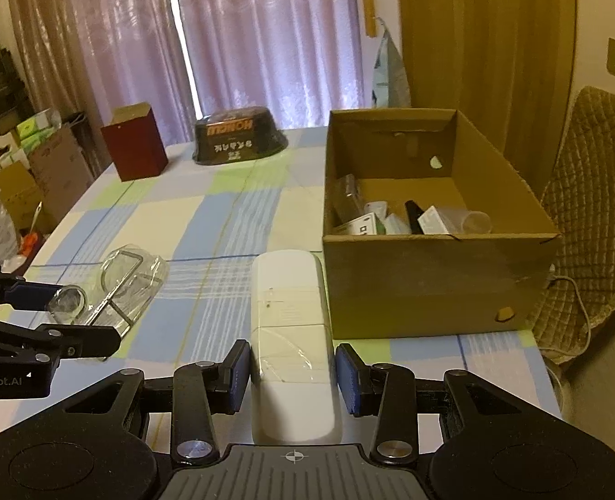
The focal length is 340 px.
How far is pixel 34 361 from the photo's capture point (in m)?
0.103

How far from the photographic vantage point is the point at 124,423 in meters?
0.059

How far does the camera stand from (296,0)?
3.981ft

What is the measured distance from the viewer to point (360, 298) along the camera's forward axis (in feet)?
0.977

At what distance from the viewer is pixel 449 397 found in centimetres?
7.8

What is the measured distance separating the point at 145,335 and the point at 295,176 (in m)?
0.384

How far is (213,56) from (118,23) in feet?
1.758

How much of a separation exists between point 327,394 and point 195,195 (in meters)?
0.551

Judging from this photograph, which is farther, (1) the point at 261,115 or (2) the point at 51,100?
(2) the point at 51,100

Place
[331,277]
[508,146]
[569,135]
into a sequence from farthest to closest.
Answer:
[508,146] > [569,135] > [331,277]

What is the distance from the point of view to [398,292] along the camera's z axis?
289mm

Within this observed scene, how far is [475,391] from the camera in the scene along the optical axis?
0.078 metres

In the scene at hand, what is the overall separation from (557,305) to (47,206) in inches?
67.61

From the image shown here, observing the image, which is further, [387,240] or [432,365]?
[432,365]

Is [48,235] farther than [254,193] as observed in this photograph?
Yes

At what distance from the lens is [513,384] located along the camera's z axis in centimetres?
27.0

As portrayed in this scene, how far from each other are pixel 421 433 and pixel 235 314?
0.238m

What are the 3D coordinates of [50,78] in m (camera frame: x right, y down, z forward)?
(-1.461, -1.024, 1.380)

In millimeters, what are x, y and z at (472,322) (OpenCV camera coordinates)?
(165, 70, 308)

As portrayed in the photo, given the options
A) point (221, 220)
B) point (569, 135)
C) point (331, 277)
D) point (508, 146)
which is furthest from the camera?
point (508, 146)

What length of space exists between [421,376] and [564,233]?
695 millimetres

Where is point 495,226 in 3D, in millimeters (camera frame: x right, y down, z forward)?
(237, -33, 386)

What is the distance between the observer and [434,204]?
1.663 feet
